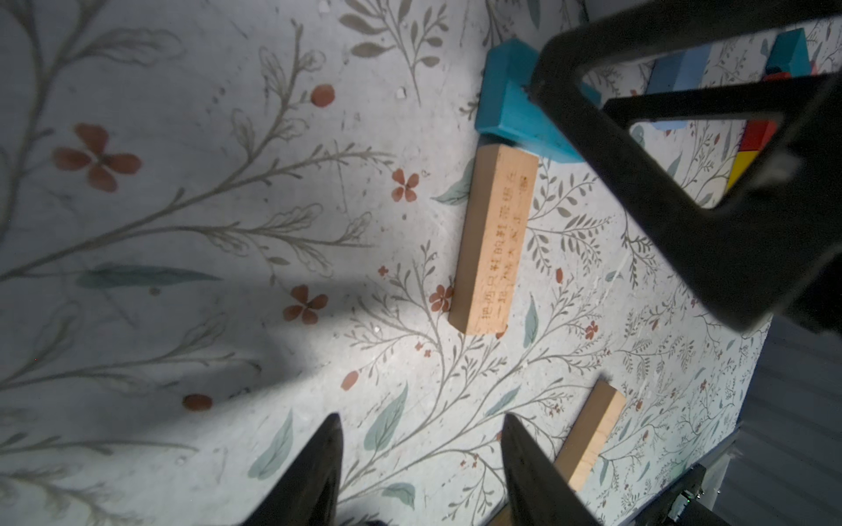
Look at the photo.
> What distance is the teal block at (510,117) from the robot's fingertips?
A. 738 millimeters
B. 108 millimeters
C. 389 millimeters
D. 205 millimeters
B
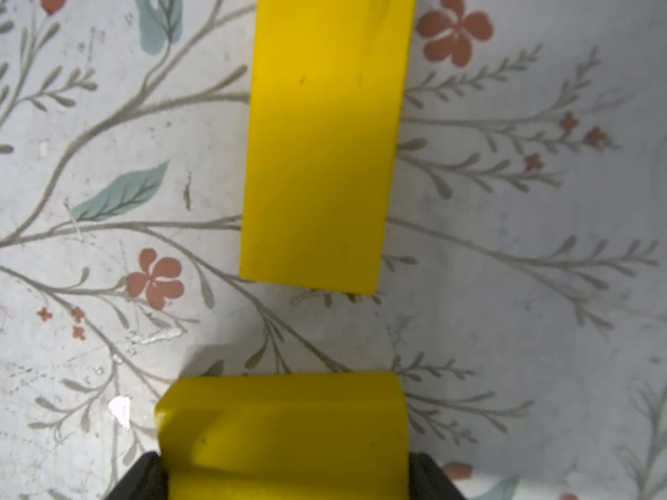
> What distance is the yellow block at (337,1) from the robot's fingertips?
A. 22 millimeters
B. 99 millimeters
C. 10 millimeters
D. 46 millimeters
B
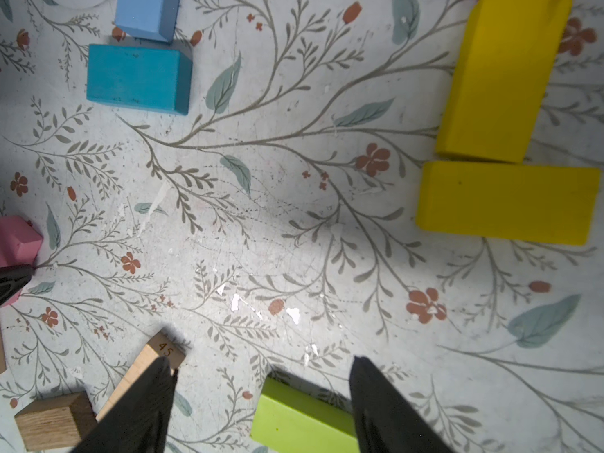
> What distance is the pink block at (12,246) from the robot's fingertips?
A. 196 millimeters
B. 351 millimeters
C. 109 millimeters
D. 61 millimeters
A
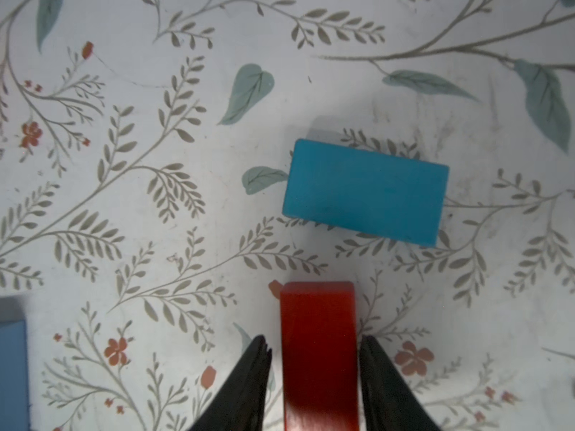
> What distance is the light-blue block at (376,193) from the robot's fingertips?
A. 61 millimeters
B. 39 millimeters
A
